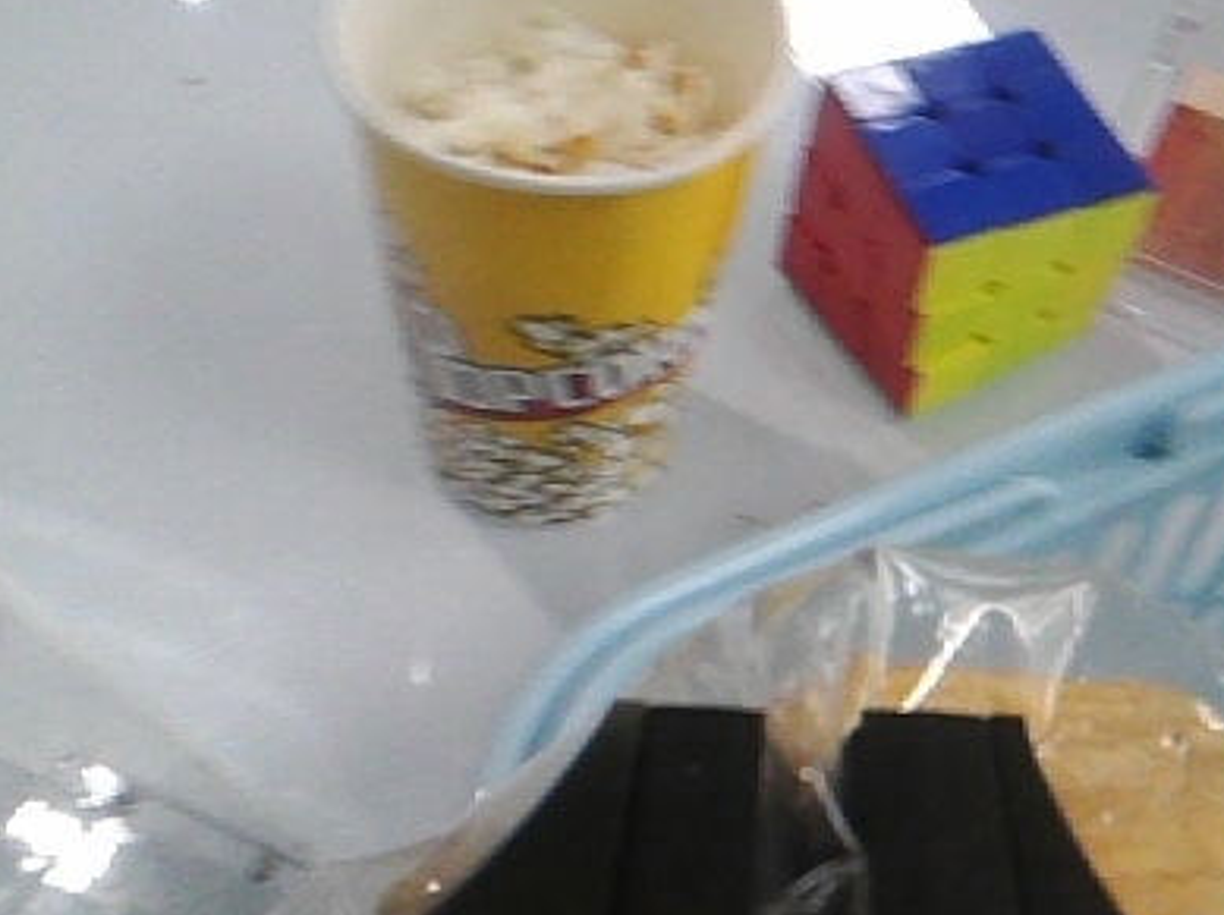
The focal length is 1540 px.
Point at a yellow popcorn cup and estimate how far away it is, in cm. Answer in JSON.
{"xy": [552, 193], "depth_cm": 36.8}
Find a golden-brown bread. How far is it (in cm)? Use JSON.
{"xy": [1168, 853], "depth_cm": 14.2}
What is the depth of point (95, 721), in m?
0.46
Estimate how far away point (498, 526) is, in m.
0.52
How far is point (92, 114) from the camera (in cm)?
59.6
